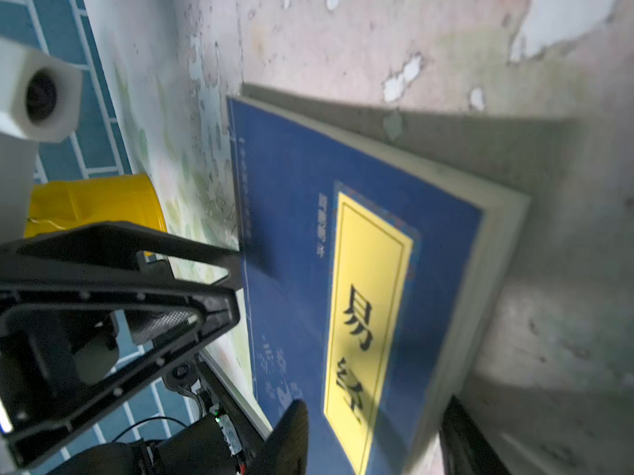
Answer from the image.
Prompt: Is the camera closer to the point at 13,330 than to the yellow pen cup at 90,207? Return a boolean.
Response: true

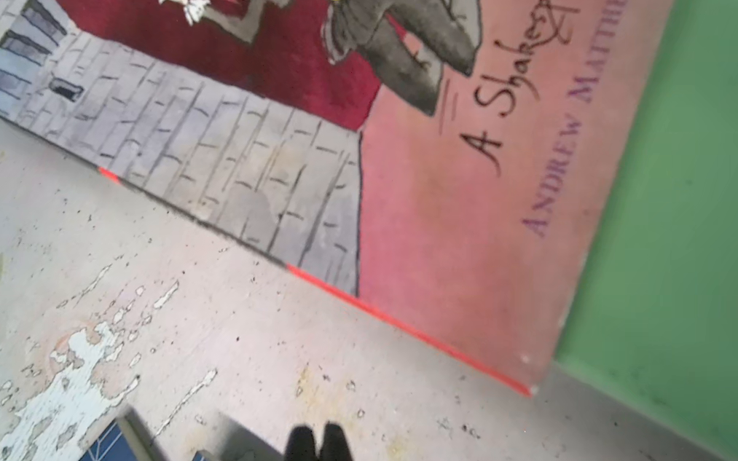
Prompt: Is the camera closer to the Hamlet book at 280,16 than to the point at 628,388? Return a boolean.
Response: false

